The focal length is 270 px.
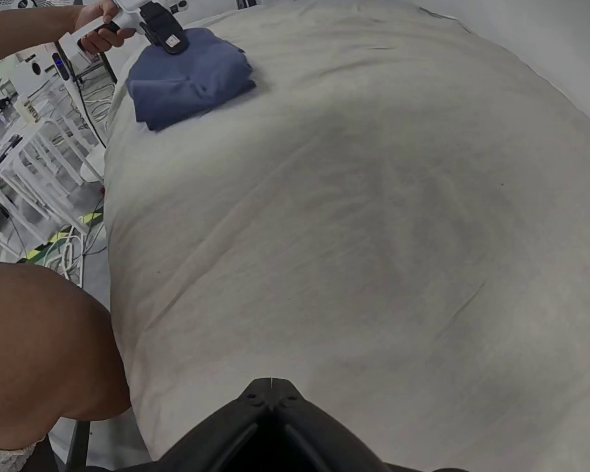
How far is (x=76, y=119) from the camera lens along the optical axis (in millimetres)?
1399

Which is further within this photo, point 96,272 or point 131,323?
point 96,272

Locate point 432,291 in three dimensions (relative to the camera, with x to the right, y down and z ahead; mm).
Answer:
(92, 34, 158)

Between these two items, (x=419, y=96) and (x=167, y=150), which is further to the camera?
(x=419, y=96)

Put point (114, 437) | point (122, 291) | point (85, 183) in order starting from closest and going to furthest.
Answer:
point (122, 291), point (114, 437), point (85, 183)

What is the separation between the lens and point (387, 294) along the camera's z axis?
160mm

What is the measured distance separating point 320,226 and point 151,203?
0.153m

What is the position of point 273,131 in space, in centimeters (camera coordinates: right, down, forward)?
(-2.1, -10.5, 25.5)

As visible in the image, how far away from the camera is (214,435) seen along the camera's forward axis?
0.055 m

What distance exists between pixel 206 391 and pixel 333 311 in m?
0.090

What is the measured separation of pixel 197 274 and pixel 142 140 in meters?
0.221

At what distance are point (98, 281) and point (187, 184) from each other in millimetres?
733

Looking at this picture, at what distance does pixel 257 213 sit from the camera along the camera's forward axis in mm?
194

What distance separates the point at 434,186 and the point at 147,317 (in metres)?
0.248

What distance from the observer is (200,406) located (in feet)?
0.410

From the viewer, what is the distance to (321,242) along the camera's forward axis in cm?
18.1

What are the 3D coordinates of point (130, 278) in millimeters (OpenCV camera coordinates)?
(-132, 32, 183)

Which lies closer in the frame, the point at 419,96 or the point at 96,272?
the point at 419,96

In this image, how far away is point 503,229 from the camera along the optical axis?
18.0cm

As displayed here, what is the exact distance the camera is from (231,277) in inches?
6.59

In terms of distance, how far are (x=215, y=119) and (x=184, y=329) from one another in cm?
23.5

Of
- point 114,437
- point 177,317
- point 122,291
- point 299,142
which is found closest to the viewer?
point 177,317

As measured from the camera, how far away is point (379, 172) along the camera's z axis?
0.708 ft
